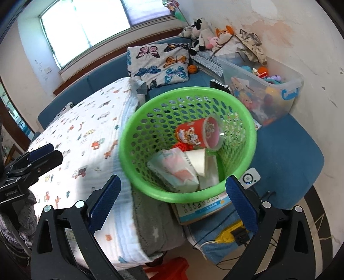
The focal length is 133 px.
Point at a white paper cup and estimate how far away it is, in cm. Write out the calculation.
Position in the image: (197, 160)
Opposite edges: (194, 149), (198, 174)
Span in the image = √((198 − 194)² + (174 − 149)²) = 25 px
Real span ≈ 5.7 cm
Depth = focal length × real span ÷ span in the image = 133 × 5.7 ÷ 25 = 30.3 cm
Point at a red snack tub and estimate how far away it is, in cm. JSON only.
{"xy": [193, 134], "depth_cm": 31.3}
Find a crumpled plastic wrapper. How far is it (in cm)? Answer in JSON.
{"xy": [175, 170], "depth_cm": 30.3}
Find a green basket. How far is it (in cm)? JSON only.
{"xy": [240, 112], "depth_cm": 24.2}
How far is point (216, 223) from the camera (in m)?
0.358
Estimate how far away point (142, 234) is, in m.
0.151
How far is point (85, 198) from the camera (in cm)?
19.7
